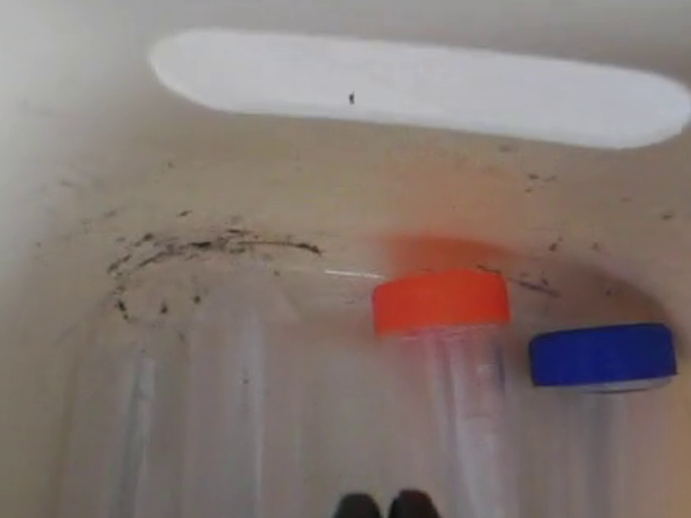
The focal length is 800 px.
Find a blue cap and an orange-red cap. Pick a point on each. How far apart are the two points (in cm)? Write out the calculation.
Blue cap: at (631, 352), depth ≈ 19.7 cm
Orange-red cap: at (453, 298), depth ≈ 19.3 cm
Difference across the image ≈ 4.6 cm
Depth difference = 19.7 - 19.3 = 0.4 cm
Distance = sqrt(difference across the image^2 + depth difference^2) = sqrt(4.6^2 + 0.4^2) = 4.6 cm
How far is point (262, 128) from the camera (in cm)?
14.2
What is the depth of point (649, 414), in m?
0.218
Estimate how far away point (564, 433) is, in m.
0.217
